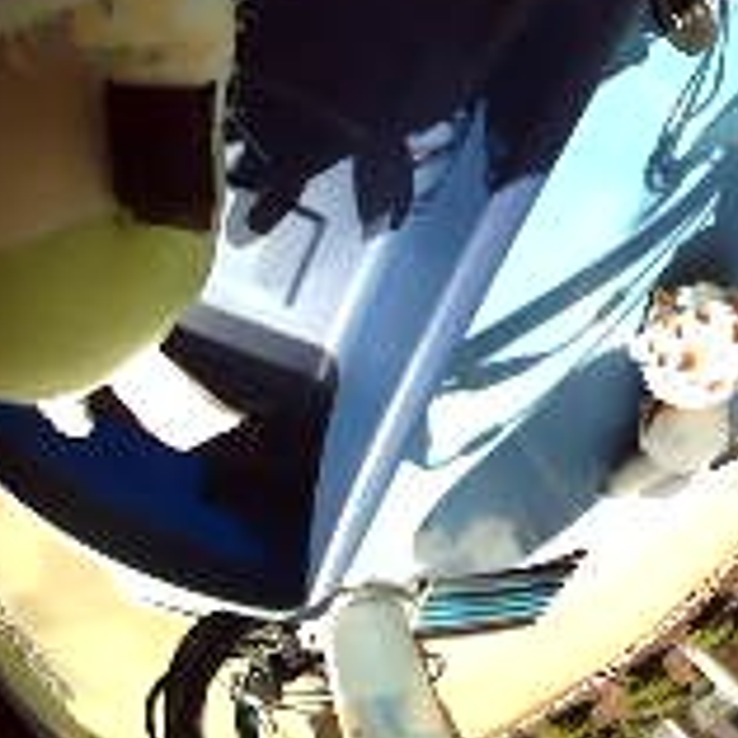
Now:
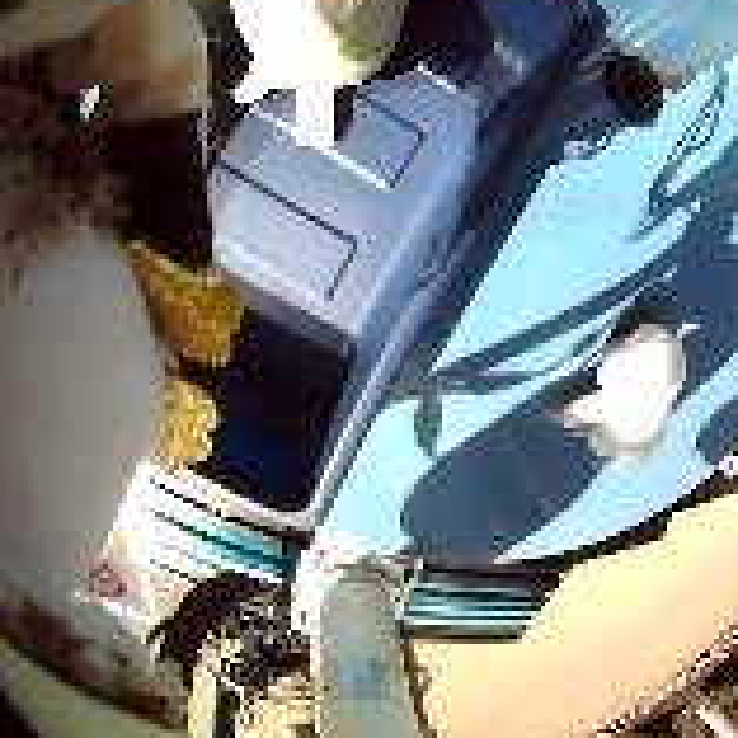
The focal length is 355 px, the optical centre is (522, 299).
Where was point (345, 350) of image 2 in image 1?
[323, 366]
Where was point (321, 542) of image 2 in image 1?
[323, 570]
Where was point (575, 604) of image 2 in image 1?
hidden
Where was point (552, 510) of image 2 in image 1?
[575, 508]
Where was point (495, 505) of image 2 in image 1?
[516, 514]
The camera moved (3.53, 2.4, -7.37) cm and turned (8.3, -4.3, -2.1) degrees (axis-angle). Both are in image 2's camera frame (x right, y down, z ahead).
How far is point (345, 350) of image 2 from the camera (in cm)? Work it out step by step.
In image 1: (323, 366)
Lens distortion: too large to triangulate
Depth ≈ 25.8 cm
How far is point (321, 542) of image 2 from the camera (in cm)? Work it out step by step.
In image 1: (323, 570)
Lens distortion: too large to triangulate
Depth ≈ 30.5 cm
